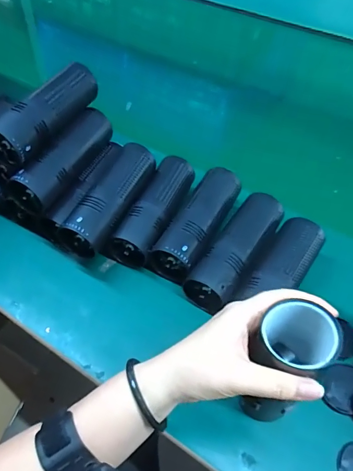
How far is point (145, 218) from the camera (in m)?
0.483
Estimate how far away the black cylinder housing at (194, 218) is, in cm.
49.8
